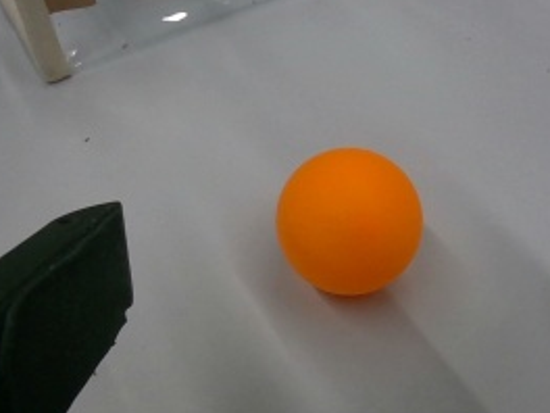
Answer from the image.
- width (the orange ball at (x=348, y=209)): 1.5 inches.
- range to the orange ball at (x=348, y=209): 4.3 inches.
